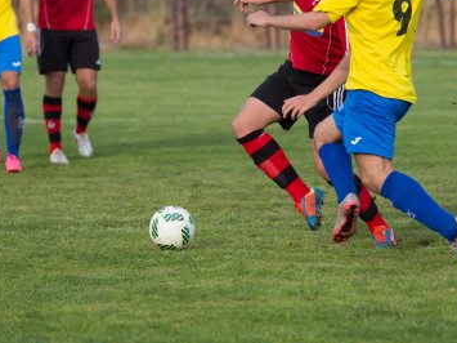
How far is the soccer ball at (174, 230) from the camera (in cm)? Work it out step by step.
Endpoints: (148, 227), (195, 227)
Real size: about 25.6 cm
Apparent size = 195 - 148 = 47 px
Focal length: about 2740 px
Depth = focal length * real size / apparent size = 2740 * 25.6 / 47 = 1492.4 cm
